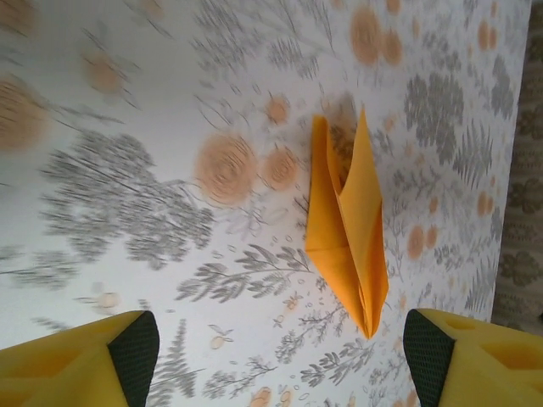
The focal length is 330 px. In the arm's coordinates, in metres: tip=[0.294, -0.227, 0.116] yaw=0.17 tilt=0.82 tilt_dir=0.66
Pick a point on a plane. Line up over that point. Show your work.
Plane: pixel (347, 225)
Where the gripper would land: (145, 260)
Offset right in the picture ≈ 0.144 m
Offset up in the picture ≈ 0.003 m
Picture right, in the arm's axes = (cos(yaw), sin(yaw)) = (cos(0.17), sin(0.17)) = (0.986, 0.169)
Picture up, in the arm's axes = (-sin(yaw), cos(yaw)) = (-0.169, 0.986)
Move = offset right × picture right + offset up × picture up = 0.144 × (0.986, 0.169) + 0.003 × (-0.169, 0.986) = (0.141, 0.027) m
Target = tip + move = (0.294, -0.227) + (0.141, 0.027) = (0.435, -0.200) m
Length of the move = √(0.141² + 0.027²) = 0.144 m
Lined up before moving (within 0.02 m)? 0.144 ≥ 0.02, so no
